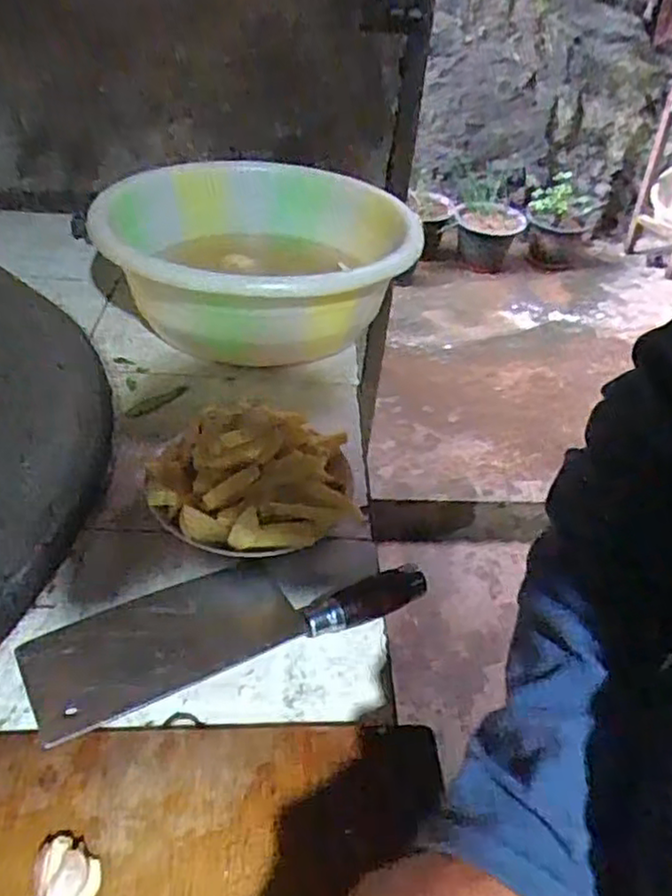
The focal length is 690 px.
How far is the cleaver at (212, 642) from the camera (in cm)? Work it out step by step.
Edges: (33, 715), (414, 567)
True size ~ 31.0 cm
Size in the image = sqrt((414 - 33)**2 + (715 - 567)**2) = 409 px
Depth = focal length * true size / size in the image = 690 * 31.0 / 409 = 52.3 cm
